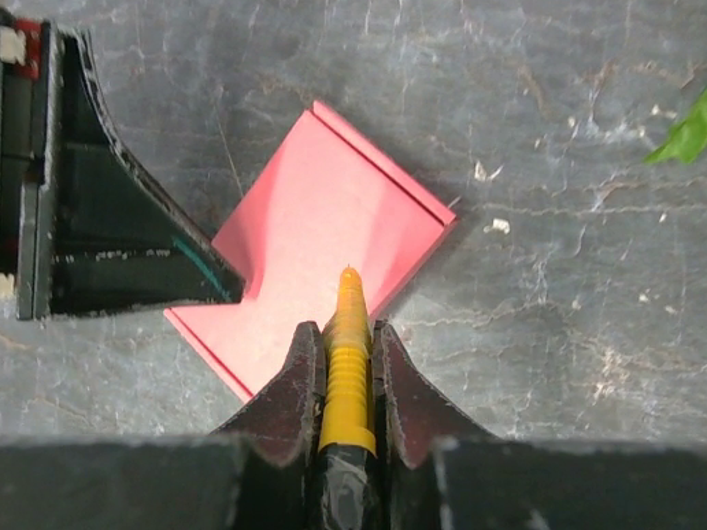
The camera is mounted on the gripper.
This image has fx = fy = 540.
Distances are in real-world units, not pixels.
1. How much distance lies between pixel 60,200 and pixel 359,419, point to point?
Close to 14.5 cm.
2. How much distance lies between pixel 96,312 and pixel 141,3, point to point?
Close to 19.1 cm.
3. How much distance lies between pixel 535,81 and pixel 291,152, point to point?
Close to 10.9 cm.
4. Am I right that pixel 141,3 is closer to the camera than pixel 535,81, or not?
no
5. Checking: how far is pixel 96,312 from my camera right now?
I'd estimate 20.2 cm.
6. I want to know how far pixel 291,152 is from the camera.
23.9 cm.
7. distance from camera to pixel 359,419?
About 9.2 cm from the camera.
